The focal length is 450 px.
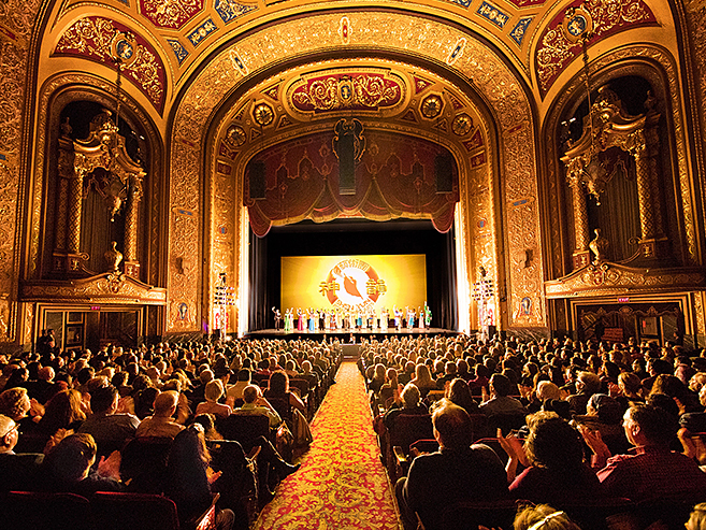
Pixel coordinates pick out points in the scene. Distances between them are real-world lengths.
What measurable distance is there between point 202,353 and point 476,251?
10719 mm

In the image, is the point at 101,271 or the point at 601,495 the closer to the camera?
the point at 601,495

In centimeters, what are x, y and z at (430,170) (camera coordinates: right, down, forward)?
(313, -382, 1804)

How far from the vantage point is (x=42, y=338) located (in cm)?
1030

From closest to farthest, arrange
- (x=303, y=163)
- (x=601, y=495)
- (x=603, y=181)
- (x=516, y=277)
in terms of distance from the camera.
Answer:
(x=601, y=495), (x=603, y=181), (x=516, y=277), (x=303, y=163)

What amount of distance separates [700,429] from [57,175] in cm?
1337

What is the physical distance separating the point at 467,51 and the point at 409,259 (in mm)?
11529

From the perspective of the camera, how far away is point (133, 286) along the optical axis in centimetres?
1234

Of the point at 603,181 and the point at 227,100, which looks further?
the point at 227,100

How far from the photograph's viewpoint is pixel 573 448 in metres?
1.92

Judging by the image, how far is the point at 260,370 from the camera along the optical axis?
22.9 ft

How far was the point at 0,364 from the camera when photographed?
6963mm

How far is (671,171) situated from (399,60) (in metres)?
8.74

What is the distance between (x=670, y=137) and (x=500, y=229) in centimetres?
544

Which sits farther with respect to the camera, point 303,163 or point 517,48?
point 303,163

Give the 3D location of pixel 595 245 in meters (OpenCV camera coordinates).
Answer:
(6.16, -0.49, 11.32)

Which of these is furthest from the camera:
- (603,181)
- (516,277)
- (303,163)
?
(303,163)

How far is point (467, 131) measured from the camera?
16798mm

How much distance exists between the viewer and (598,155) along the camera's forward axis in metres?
11.9

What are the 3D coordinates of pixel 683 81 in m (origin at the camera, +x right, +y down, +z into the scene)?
(7.04, -3.91, 9.48)

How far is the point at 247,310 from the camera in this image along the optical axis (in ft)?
62.8

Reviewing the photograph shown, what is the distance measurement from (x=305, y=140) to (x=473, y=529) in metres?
17.9

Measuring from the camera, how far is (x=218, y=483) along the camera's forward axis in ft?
9.51
